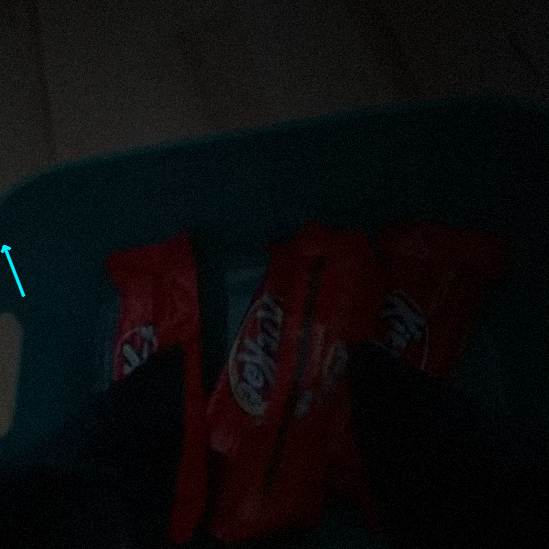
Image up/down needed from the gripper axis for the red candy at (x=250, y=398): down
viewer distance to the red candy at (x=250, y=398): 0.141m
